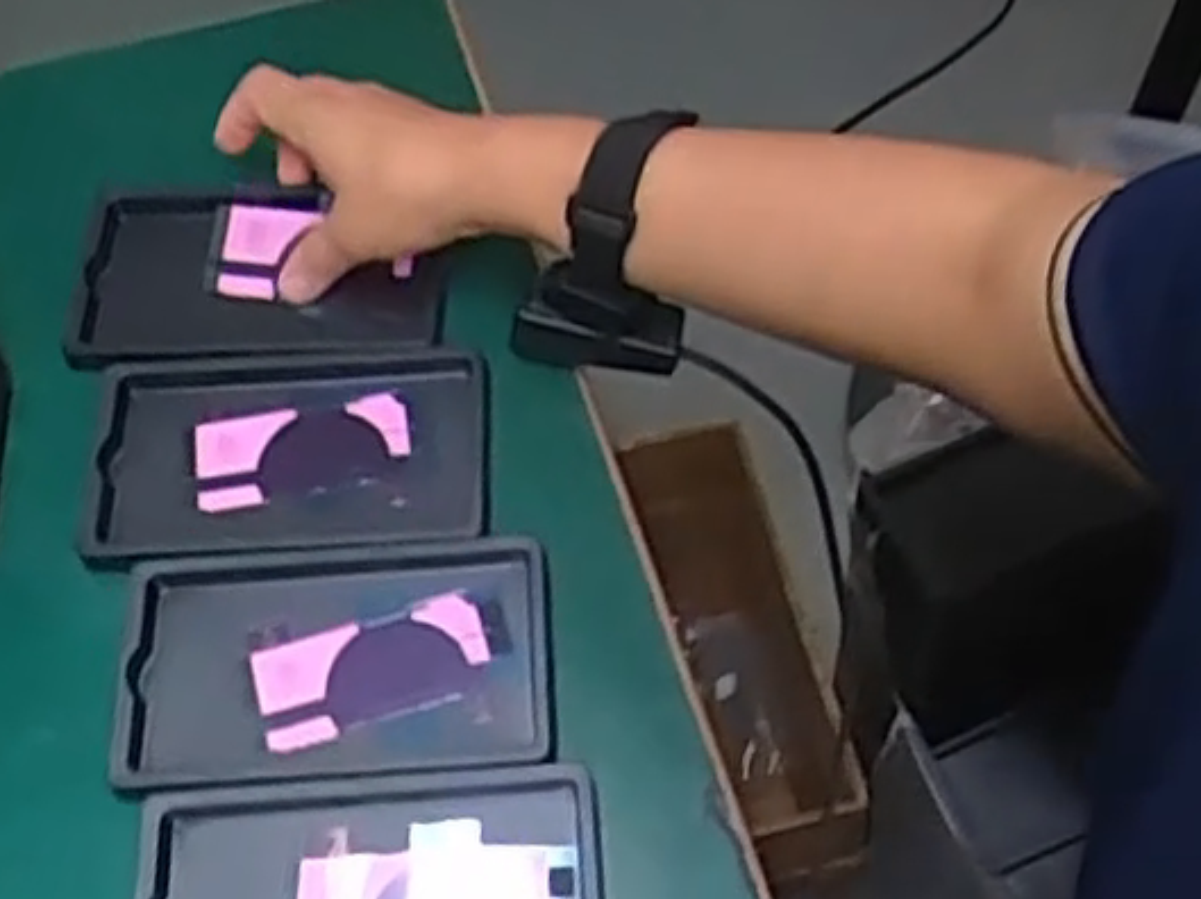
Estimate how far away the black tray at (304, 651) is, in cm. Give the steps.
Opposite edges: (118, 684), (548, 653)
Actual size ~ 16.5 cm
Apparent size = sqrt((548 - 118)**2 + (684 - 653)**2) = 431 px
Focal length ~ 1430 px
Depth = focal length * actual size / apparent size = 1430 * 16.5 / 431 = 54.7 cm
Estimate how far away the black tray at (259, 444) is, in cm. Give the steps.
Opposite edges: (94, 467), (487, 439)
Actual size ~ 16.5 cm
Apparent size = sqrt((487 - 94)**2 + (467 - 439)**2) = 394 px
Depth = focal length * actual size / apparent size = 1430 * 16.5 / 394 = 59.9 cm
